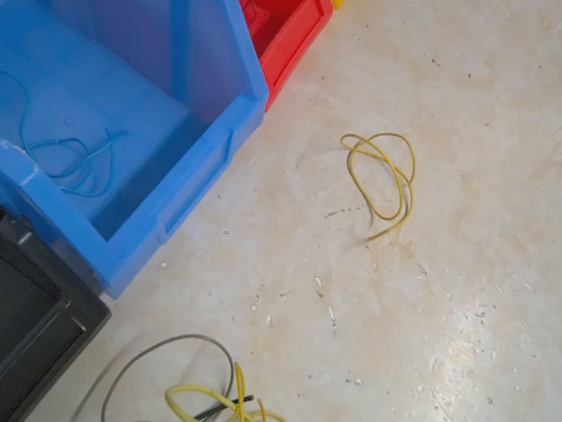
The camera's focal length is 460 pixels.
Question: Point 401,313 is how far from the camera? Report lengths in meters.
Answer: 0.316

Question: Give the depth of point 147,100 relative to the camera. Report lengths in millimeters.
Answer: 337

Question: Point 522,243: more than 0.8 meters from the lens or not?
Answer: No.

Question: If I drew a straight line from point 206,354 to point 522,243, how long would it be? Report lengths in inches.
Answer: 9.8

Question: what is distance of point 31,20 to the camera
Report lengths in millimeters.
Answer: 344

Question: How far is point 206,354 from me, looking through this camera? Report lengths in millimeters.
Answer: 281

